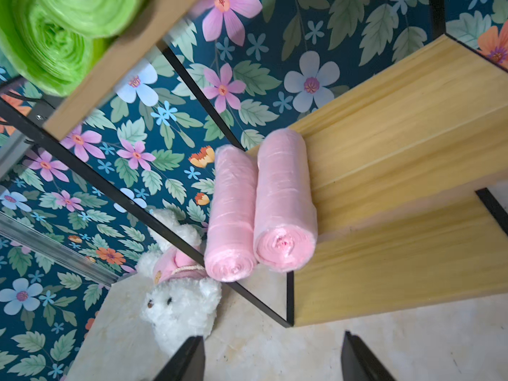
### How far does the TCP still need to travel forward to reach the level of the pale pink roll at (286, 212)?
Approximately 9.4cm.

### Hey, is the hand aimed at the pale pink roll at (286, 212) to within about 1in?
yes

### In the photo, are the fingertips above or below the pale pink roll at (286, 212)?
Below.

